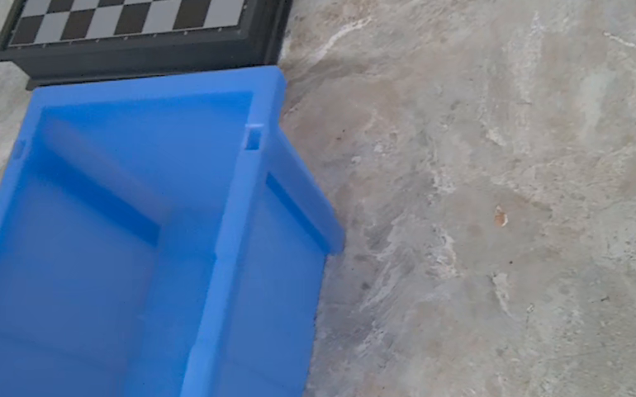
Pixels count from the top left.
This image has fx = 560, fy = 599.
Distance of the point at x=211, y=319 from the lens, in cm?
~24.3 centimeters
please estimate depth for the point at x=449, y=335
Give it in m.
~0.301 meters
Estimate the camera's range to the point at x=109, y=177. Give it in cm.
~37.7 centimeters
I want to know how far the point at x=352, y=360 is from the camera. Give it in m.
~0.317 meters
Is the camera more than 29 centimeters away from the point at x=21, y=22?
yes
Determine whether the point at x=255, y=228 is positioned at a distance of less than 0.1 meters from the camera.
no
